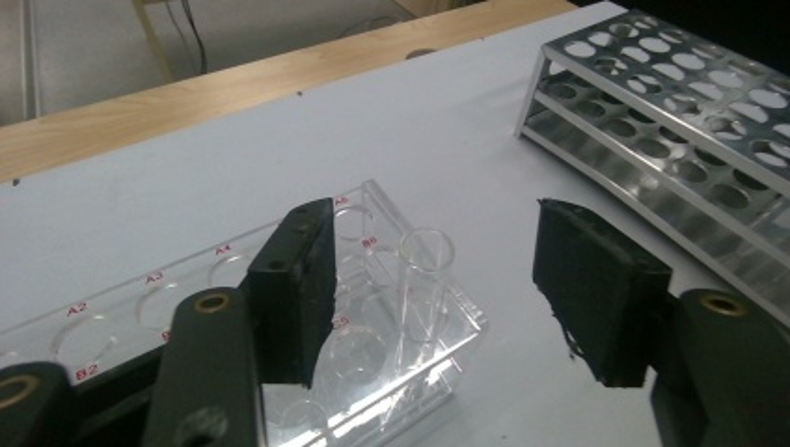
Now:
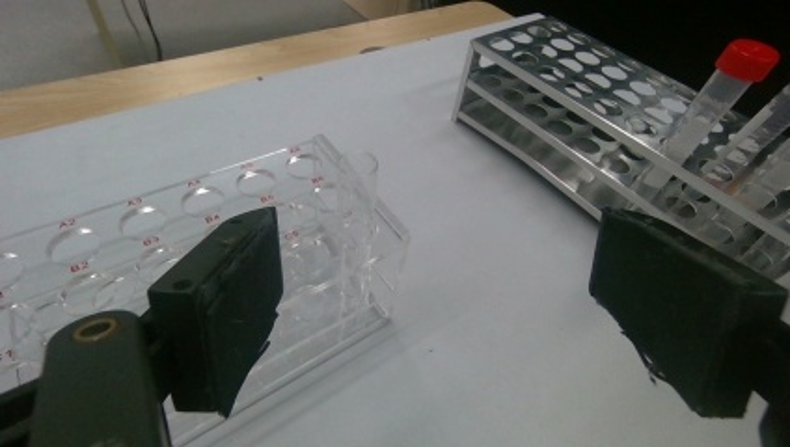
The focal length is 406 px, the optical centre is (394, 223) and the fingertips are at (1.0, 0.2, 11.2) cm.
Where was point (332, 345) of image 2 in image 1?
[389, 428]
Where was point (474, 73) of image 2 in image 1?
[542, 82]
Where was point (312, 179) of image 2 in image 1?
[362, 241]
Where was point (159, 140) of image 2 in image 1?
[194, 170]
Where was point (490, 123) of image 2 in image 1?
[557, 137]
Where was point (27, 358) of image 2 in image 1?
out of view
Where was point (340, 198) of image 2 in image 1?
[397, 266]
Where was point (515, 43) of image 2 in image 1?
[596, 47]
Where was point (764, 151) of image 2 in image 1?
out of view
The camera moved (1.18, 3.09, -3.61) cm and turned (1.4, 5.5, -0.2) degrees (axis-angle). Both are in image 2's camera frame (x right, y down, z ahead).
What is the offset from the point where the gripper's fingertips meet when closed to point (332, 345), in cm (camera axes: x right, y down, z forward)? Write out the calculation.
In image 1: (389, 428)
Lens distortion: small
Corrected for the turn = (389, 428) rotated by (-1.4, -5.5, 0.2) degrees = (349, 442)
Parallax in y = 442 − 345 = 97 px
Pixels from centre = 442 − 223 = 219 px
Depth = (focal length × move down − pixels from centre × move ahead) ÷ parallax = (406 × 3.09 − 219 × (-3.61)) ÷ 97 = (1254.54 − (-790.59)) ÷ 97 = 2045.13 ÷ 97 = 21.1 cm
Right of the camera = (x − centre x) × depth ÷ focal length = (332 − 394) × 21.1 ÷ 406 = -3.2 cm
Down from the camera = (y − centre y) × depth ÷ focal length = (345 − 223) × 21.1 ÷ 406 = 6.3 cm
Offset = (right, down, depth) − fingertips = (-3.2, 6.3, 21.1) − (1.0, 0.2, 11.2) = (-4.2, 6.1, 9.9) cm
Would closing now pinch that exact spot? no
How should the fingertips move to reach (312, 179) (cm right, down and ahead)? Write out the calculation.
In image 1: (362, 241)
Lens distortion: small
Corrected for the turn = (362, 241) rotated by (-1.4, -5.5, 0.2) degrees = (322, 251)
Parallax in y = 251 − 179 = 72 px
Pixels from centre = 251 − 223 = 28 px
Depth = (focal length × move down − pixels from centre × move ahead) ÷ parallax = (406 × 3.09 − 28 × (-3.61)) ÷ 72 = (1254.54 − (-101.08)) ÷ 72 = 1355.62 ÷ 72 = 18.8 cm
Right of the camera = (x − centre x) × depth ÷ focal length = (312 − 394) × 18.8 ÷ 406 = -3.8 cm
Down from the camera = (y − centre y) × depth ÷ focal length = (179 − 223) × 18.8 ÷ 406 = -2.0 cm
Offset = (right, down, depth) − fingertips = (-3.8, -2.0, 18.8) − (1.0, 0.2, 11.2) = (-4.8, -2.2, 7.6) cm
Would closing now pinch that exact spot? no
